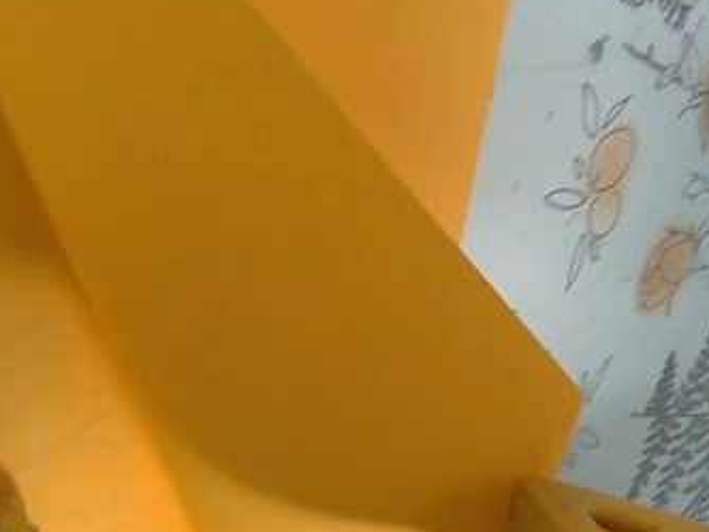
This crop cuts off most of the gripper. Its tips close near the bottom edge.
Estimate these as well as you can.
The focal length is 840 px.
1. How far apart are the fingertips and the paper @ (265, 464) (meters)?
0.007
